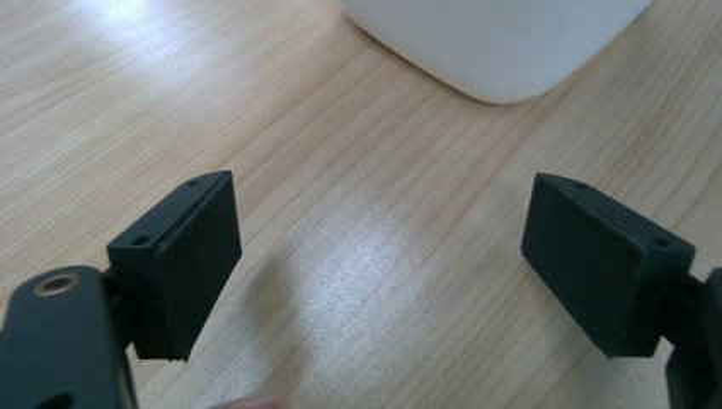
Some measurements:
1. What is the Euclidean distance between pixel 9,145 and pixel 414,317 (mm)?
171
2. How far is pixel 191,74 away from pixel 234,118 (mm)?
36
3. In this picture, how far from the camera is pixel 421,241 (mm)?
111
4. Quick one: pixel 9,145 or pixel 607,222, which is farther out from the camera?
pixel 9,145
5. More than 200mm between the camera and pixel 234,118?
no
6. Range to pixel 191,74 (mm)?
157
